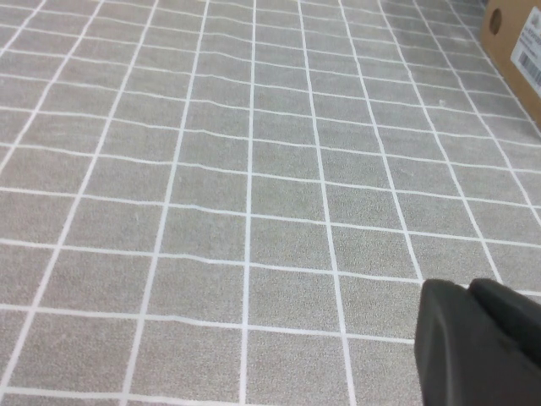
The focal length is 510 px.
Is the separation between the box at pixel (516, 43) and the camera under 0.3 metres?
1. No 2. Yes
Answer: 1. No
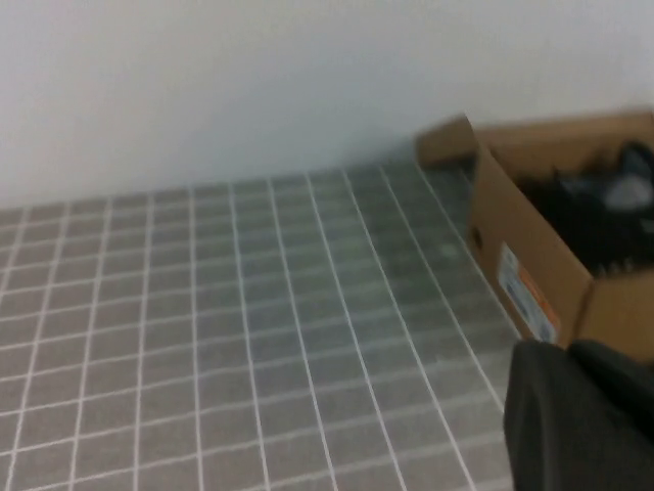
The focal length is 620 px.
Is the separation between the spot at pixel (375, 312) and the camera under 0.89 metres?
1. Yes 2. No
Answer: 1. Yes
